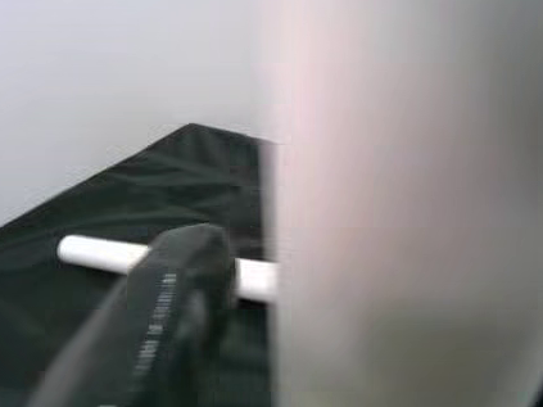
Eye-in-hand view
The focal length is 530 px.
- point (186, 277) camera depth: 6.8 cm
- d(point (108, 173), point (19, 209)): 12.9 cm
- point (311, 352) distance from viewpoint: 6.8 cm
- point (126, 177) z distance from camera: 63.8 cm
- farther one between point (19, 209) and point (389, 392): Point (19, 209)
